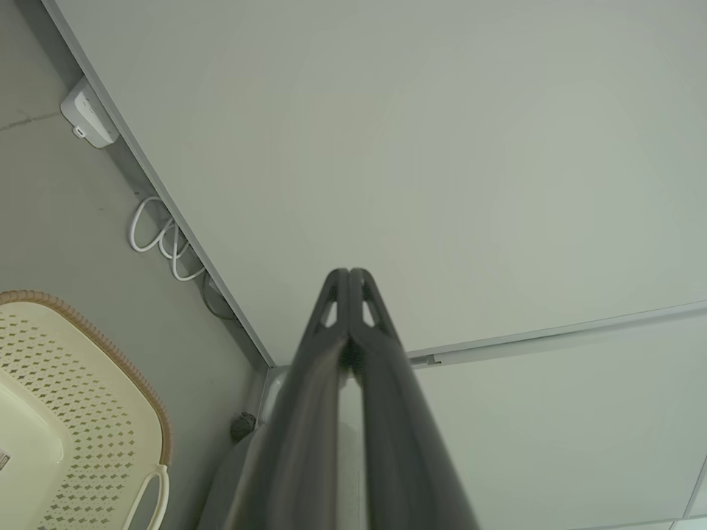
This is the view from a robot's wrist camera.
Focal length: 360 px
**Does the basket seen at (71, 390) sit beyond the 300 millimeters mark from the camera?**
Yes

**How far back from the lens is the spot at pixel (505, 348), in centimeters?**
89.7

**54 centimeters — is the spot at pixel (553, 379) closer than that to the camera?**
No

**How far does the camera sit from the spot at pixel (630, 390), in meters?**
0.936

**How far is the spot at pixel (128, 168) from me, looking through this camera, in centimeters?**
70.4

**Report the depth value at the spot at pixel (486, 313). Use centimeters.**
82.7

